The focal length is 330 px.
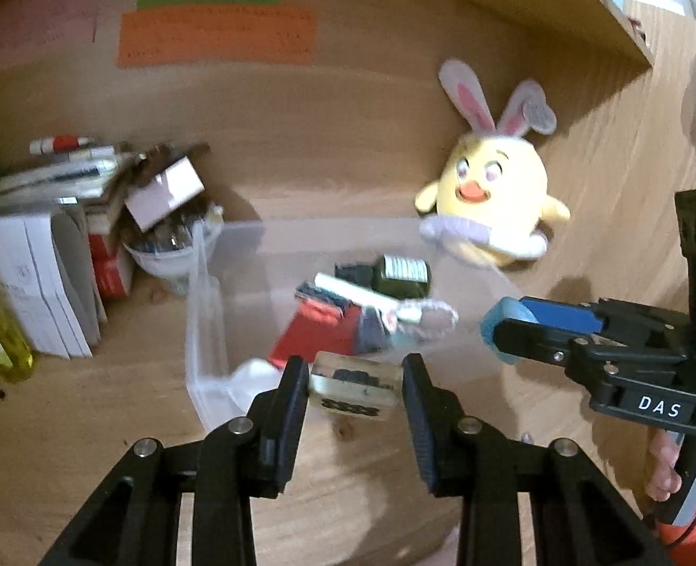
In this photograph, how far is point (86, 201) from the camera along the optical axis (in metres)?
0.182

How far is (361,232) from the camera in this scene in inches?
12.46

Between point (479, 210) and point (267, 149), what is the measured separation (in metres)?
0.256

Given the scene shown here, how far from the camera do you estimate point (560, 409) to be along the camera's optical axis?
0.247 m

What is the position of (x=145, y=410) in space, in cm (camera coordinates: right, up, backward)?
(-15.0, -9.4, -19.4)

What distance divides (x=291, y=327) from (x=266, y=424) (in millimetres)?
170

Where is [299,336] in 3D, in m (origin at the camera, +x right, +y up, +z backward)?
(-0.037, -0.040, -0.245)

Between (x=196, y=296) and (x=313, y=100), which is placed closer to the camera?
(x=196, y=296)

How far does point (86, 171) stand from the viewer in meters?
0.180

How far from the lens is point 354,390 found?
119 mm

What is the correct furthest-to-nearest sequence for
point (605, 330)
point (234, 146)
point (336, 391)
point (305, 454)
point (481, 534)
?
point (234, 146), point (305, 454), point (605, 330), point (336, 391), point (481, 534)

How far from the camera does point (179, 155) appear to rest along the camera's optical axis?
0.836 ft

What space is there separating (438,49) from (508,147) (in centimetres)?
15.6

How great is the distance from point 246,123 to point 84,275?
8.85 inches

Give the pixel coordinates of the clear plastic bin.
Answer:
(208,311)

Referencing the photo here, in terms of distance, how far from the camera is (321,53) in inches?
11.47

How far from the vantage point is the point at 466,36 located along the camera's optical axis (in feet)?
1.057

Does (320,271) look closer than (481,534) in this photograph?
No
